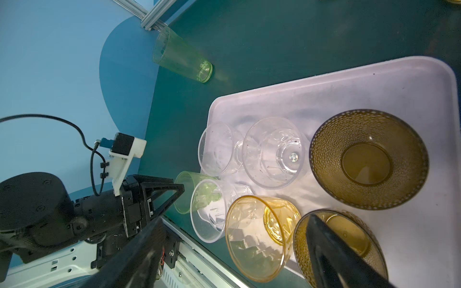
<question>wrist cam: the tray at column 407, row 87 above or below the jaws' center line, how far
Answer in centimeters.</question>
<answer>5.0cm up.</answer>
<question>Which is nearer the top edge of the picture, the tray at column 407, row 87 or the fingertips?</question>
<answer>The tray at column 407, row 87.</answer>
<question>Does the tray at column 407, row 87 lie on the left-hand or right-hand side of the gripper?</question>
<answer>Right.</answer>
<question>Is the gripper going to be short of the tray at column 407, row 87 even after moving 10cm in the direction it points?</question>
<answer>Yes.</answer>
